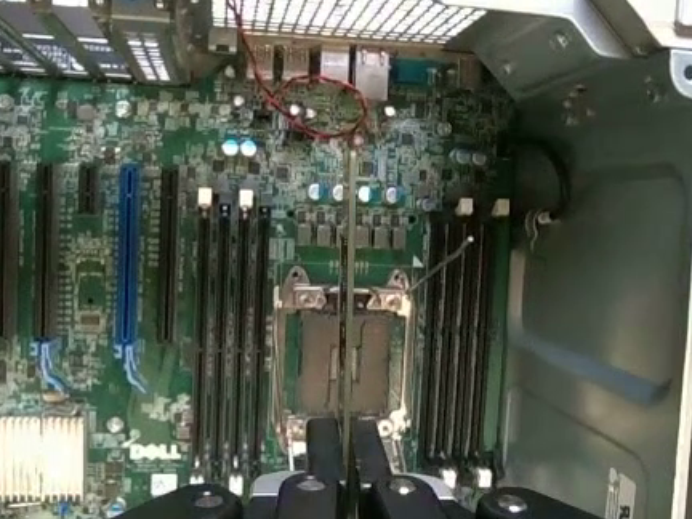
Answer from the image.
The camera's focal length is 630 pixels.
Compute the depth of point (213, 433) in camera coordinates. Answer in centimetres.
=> 33.3
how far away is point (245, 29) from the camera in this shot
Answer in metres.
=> 0.285
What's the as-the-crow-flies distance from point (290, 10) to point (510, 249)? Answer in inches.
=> 7.2
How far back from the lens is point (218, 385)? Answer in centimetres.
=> 33.2
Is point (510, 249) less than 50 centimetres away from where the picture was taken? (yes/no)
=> yes
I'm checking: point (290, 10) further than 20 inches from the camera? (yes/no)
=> no
